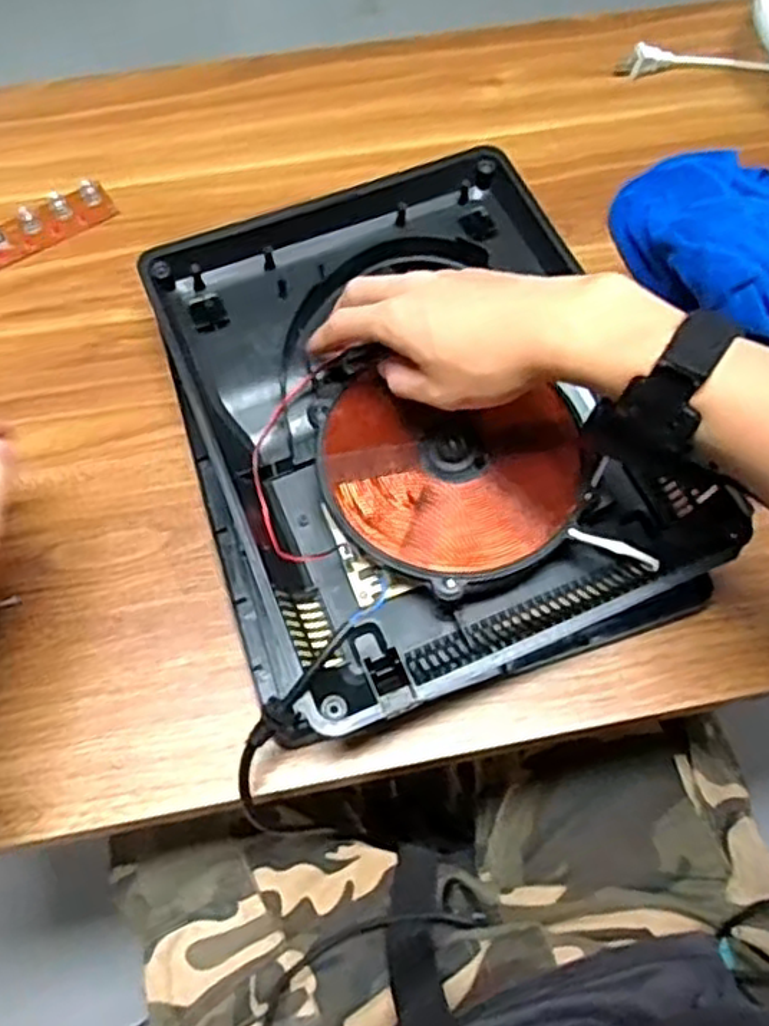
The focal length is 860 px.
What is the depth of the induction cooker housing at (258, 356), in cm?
54.8
